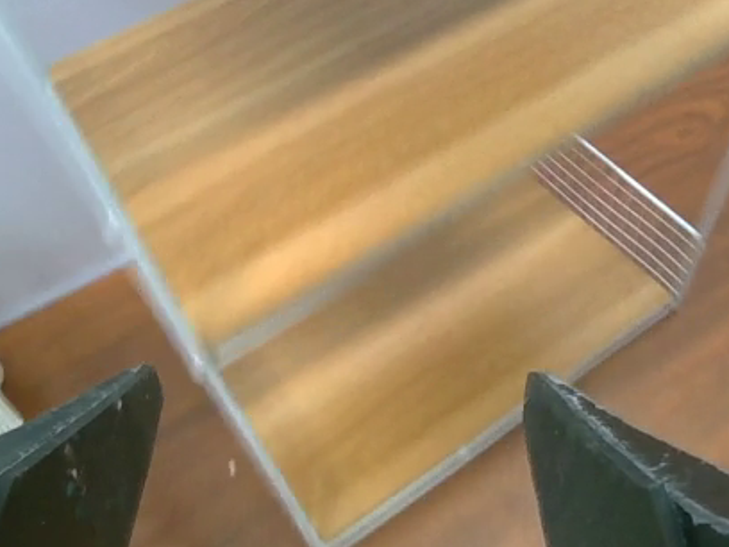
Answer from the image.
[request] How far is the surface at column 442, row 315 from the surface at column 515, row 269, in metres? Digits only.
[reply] 0.067
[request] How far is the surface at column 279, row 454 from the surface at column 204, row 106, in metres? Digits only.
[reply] 0.246
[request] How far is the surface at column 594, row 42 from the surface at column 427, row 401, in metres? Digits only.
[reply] 0.258
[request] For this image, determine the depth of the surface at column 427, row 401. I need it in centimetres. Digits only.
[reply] 45.9
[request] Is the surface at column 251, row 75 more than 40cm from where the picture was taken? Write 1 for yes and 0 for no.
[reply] 0
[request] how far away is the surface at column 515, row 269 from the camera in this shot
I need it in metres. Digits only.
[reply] 0.511
